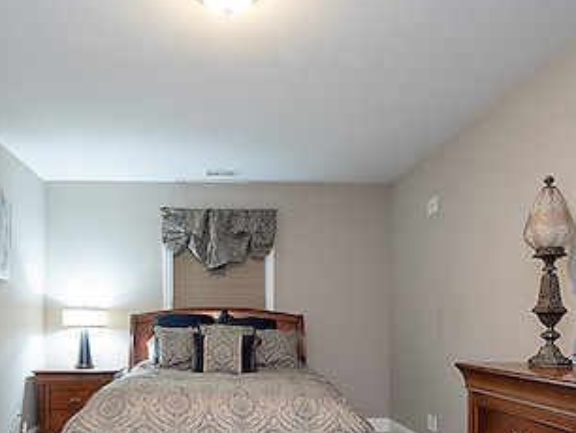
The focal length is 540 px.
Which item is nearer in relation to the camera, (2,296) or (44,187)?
(2,296)

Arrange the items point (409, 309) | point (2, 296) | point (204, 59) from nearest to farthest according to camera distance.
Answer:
point (204, 59) → point (2, 296) → point (409, 309)

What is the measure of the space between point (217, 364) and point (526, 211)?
230 cm

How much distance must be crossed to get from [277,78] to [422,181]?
2.03 m

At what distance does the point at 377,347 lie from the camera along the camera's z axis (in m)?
5.27

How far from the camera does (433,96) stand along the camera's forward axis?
3.49m

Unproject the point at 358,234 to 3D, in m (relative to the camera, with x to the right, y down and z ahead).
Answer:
(0.67, 0.21, 5.44)

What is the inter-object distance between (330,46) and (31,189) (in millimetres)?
3177

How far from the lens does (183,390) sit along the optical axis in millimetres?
2920

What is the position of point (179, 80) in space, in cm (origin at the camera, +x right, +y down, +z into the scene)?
(-62, -73, 310)

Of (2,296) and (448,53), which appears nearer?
(448,53)

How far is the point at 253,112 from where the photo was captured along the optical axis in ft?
11.8

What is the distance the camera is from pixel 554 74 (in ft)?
9.97

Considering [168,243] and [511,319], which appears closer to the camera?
[511,319]

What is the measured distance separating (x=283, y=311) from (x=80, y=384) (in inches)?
79.6

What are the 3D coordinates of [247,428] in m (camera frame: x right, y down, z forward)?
(-0.22, 1.14, 2.72)

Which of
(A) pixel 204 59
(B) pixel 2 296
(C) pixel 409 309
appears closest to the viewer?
(A) pixel 204 59

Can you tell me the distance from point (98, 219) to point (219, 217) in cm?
117

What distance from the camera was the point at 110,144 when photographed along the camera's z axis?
4106 millimetres

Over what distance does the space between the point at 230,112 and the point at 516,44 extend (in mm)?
1632

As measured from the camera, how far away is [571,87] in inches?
114

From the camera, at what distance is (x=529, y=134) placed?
3212mm

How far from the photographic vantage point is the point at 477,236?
369 centimetres
